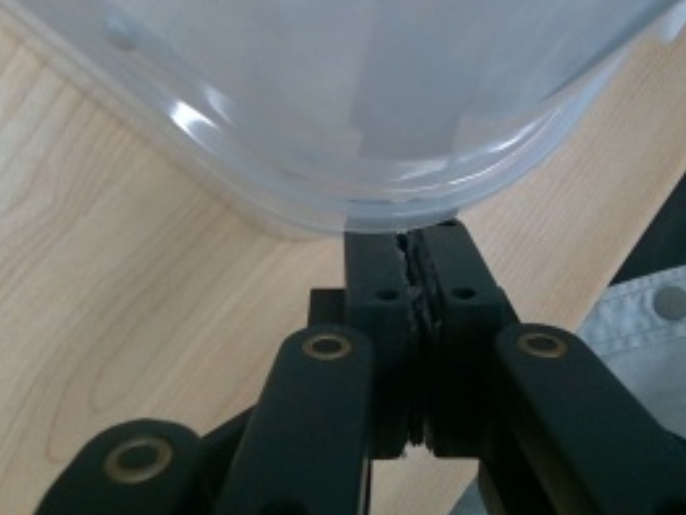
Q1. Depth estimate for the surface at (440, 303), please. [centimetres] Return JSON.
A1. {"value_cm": 8.9}

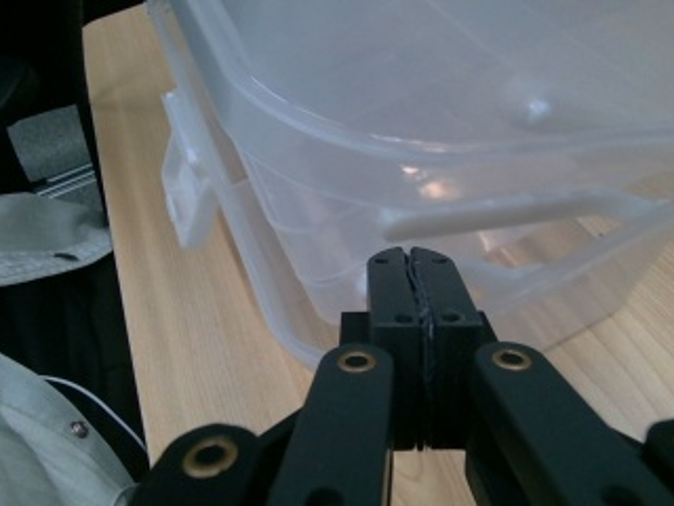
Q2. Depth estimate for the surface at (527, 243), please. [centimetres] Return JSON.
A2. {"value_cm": 26.7}

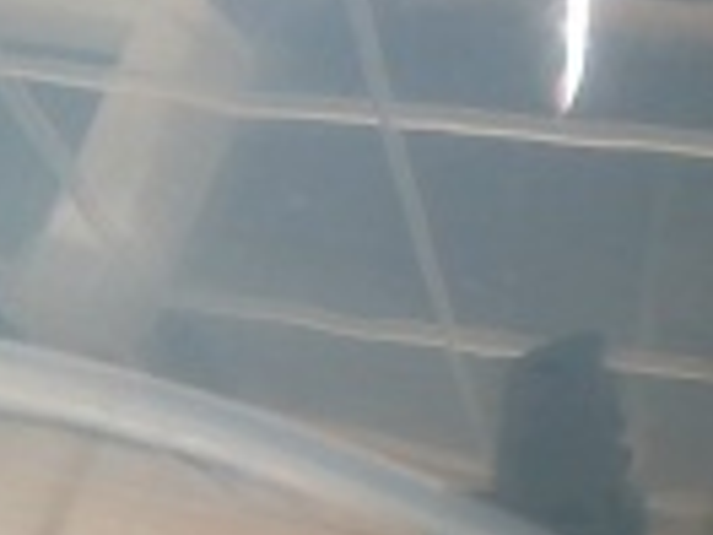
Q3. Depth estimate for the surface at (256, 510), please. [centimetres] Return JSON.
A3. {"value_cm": 6.3}

